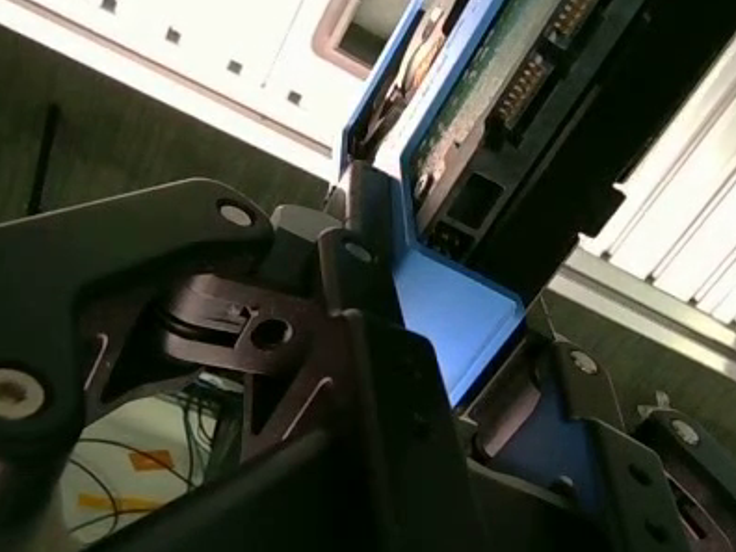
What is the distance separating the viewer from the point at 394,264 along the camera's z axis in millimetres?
131

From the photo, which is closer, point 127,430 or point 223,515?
point 223,515

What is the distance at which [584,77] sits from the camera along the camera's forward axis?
116mm

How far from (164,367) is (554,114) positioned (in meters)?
0.074

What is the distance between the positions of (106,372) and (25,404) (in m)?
0.032

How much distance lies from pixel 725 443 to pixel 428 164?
1.754 meters

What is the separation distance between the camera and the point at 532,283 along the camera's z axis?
0.134 m

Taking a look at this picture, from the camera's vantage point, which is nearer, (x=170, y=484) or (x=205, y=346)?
(x=205, y=346)

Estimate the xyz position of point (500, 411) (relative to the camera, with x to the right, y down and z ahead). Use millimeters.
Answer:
(24, 25, 133)

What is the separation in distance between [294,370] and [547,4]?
0.240ft

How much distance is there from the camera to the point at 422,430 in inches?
3.28

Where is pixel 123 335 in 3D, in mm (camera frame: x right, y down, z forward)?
(-32, 8, 97)

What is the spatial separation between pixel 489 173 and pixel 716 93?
39.0 centimetres

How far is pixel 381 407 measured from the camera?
83 millimetres

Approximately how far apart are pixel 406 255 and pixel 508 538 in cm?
5.8

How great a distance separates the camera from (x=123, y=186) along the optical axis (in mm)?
1376

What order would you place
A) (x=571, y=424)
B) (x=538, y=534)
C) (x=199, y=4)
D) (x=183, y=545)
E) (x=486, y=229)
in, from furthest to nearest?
(x=199, y=4)
(x=486, y=229)
(x=571, y=424)
(x=538, y=534)
(x=183, y=545)

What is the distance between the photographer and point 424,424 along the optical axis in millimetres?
84

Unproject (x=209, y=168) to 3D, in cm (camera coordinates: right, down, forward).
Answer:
(-29.0, -19.7, 135.4)

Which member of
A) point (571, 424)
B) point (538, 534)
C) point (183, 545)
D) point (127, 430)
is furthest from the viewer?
point (127, 430)

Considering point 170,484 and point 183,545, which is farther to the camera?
point 170,484

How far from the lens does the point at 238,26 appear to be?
0.439 meters

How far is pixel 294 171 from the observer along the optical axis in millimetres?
1348
